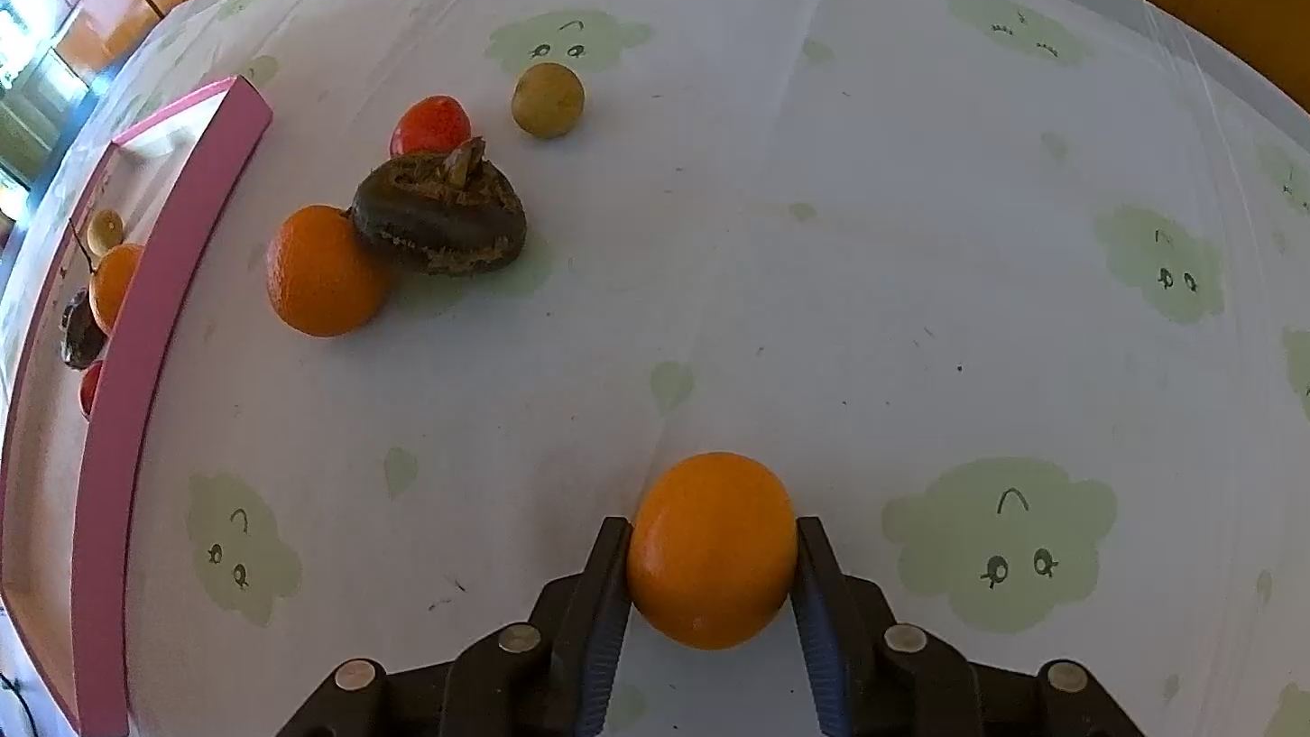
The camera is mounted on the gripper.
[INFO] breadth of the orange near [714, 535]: 3.2 cm.
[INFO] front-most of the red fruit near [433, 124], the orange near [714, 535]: The orange.
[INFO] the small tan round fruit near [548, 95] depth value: 14.8 cm.
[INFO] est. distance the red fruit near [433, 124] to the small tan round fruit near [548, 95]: 3.8 cm.
